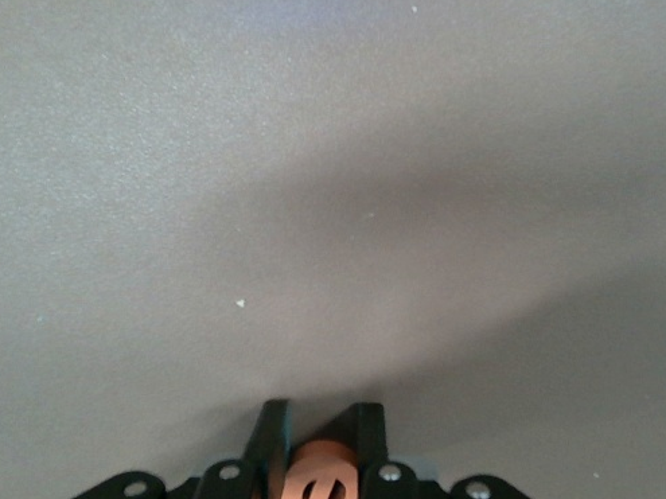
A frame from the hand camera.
Operator: From where this photo was taken, how far away is the point at x=497, y=172?
Robot: 14 cm
Operator: What distance is there between the point at x=494, y=304 and the point at x=497, y=172?
Robot: 4 cm
Operator: Depth reading at the point at x=494, y=304?
Robot: 15 cm
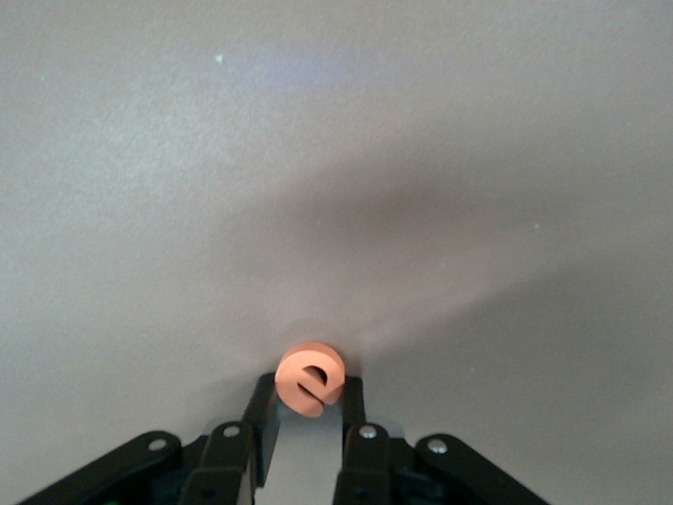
Operator: From where this photo was taken, how far away is the point at x=391, y=296?
Robot: 15 cm
Operator: What distance is there between the point at x=5, y=337 and the point at x=442, y=480?
Robot: 16 cm
Operator: Depth reading at the point at x=442, y=480?
Robot: 10 cm
